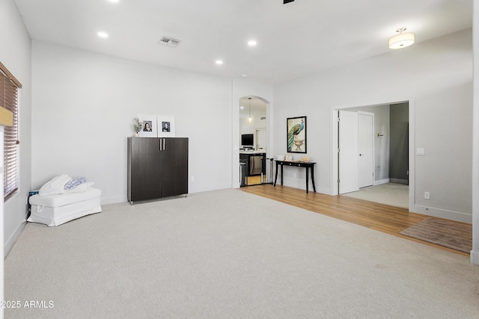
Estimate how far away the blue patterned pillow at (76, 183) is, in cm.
394.9
